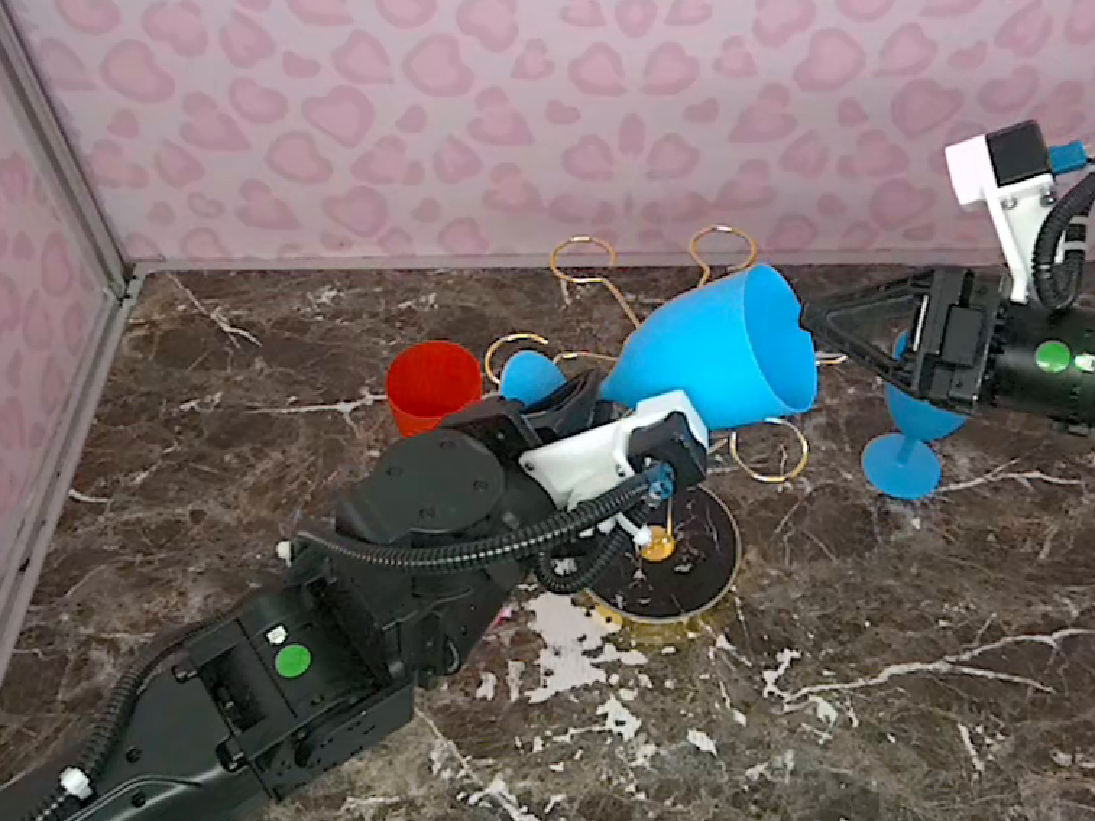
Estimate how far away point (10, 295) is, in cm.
107.2
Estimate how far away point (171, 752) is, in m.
0.451
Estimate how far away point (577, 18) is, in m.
1.037
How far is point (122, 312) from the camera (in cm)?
122.7
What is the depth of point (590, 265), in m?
1.233
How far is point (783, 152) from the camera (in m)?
1.160
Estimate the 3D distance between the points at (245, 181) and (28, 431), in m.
0.341
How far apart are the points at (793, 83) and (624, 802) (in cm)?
70.5
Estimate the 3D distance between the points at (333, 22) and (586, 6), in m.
0.243
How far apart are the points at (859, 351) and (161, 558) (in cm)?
71.4
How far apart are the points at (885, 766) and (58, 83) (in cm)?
99.7
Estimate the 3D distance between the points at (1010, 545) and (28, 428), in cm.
97.1
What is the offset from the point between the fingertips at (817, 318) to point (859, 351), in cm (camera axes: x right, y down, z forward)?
1.1, 1.8, -4.7
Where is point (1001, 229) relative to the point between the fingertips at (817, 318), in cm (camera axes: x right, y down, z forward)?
7.7, -4.2, -6.1
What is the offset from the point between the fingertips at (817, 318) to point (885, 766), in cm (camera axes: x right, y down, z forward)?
11.7, 35.3, 27.9
